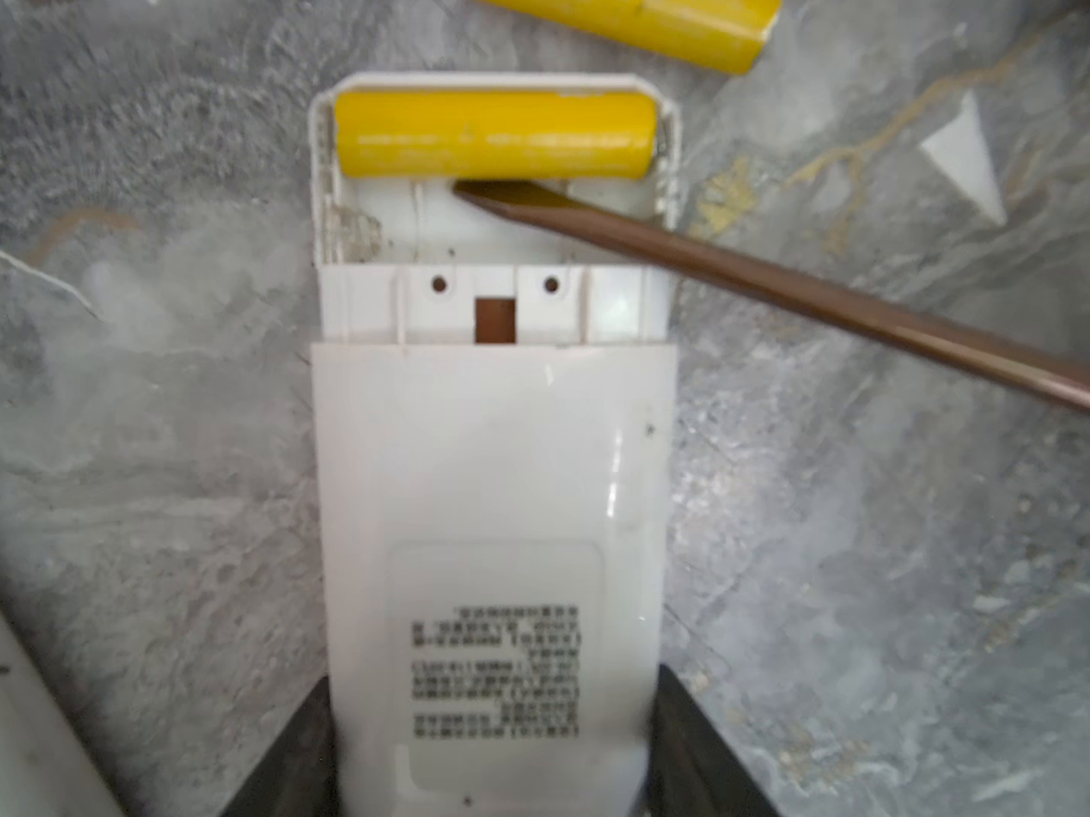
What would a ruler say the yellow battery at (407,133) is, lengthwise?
about 4.3 cm
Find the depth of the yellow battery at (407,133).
about 6.9 cm
